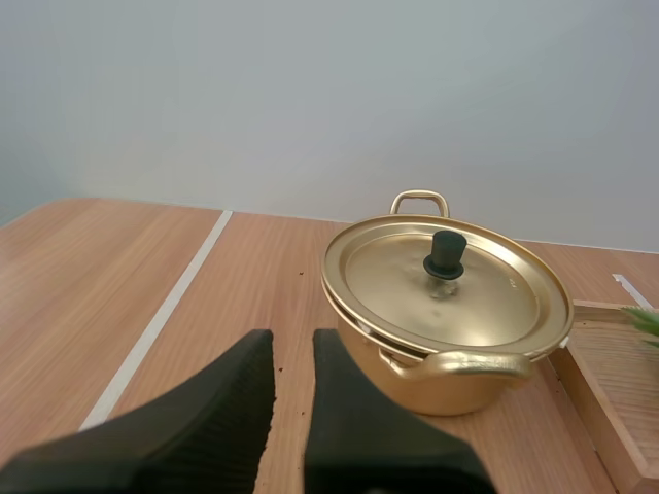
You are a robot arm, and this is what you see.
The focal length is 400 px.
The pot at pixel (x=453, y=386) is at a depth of 9.1in.
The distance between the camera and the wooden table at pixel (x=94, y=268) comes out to 14.8in.
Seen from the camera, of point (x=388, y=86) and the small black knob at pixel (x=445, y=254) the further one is point (x=388, y=86).
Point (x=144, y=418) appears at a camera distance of 2.6in.
